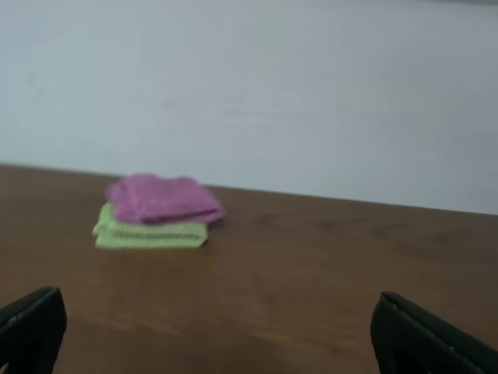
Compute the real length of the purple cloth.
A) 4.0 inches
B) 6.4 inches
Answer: B
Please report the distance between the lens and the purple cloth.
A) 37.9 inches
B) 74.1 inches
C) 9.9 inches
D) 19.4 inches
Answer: D
